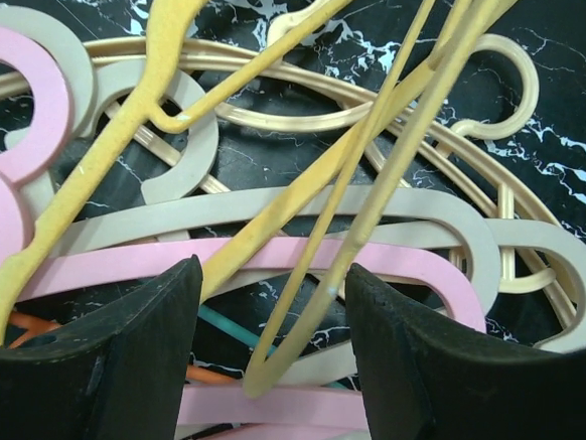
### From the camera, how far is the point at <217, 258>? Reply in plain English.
In this image, the depth of the point at <217, 258> is roughly 17.9 centimeters.

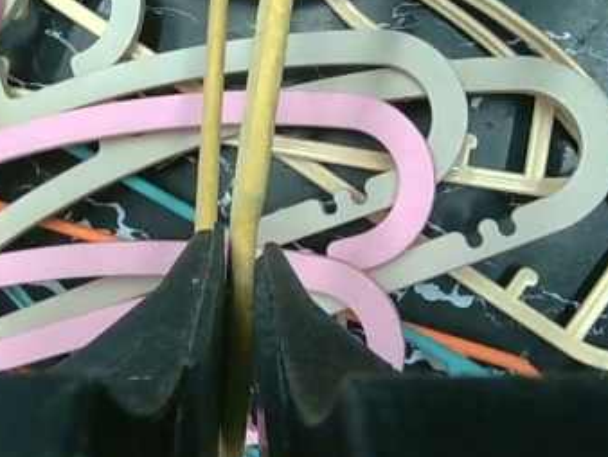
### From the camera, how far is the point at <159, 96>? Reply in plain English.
In this image, the depth of the point at <159, 96> is roughly 34.2 centimeters.

